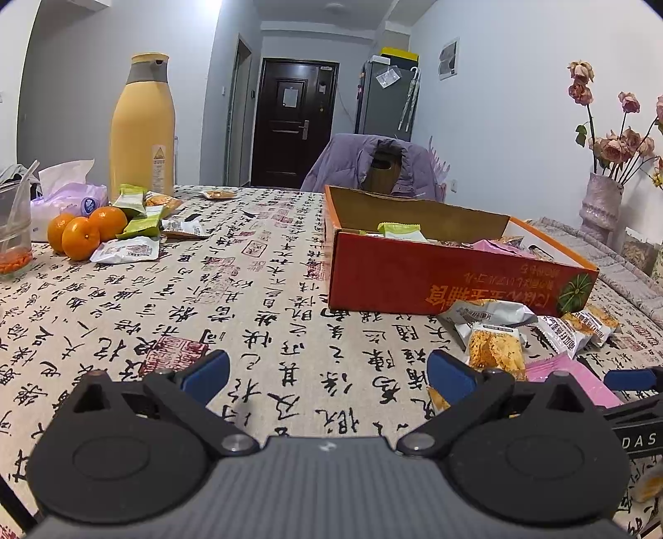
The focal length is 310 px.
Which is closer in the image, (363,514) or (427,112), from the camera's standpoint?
(363,514)

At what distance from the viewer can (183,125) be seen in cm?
227.6

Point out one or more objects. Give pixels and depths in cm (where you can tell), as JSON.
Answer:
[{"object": "cracker packets", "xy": [495, 348], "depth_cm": 18.7}, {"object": "tissue pack", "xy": [66, 199]}, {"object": "purple jacket", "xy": [339, 161], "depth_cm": 122.5}, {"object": "glass", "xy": [15, 231]}, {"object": "tall yellow bottle", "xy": [140, 124], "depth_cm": 43.6}]

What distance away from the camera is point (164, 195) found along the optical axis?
483 mm

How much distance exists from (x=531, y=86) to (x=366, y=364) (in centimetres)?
155.2

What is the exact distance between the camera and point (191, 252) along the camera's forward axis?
1.094 ft

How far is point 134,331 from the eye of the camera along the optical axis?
0.636ft

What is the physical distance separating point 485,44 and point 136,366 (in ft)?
7.166

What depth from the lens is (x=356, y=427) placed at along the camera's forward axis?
15.5cm

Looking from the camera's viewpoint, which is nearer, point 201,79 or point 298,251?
point 298,251

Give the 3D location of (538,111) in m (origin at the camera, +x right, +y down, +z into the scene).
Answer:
(0.936, -0.737, 1.003)

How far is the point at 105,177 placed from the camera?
234.6 centimetres

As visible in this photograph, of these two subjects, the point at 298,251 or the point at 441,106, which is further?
the point at 441,106

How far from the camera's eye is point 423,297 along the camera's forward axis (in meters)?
0.263

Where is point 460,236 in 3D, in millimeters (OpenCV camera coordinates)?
(215, -65, 474)

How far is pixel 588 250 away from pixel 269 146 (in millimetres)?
4508

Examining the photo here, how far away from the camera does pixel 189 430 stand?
6.3cm

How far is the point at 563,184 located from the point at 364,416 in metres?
1.244
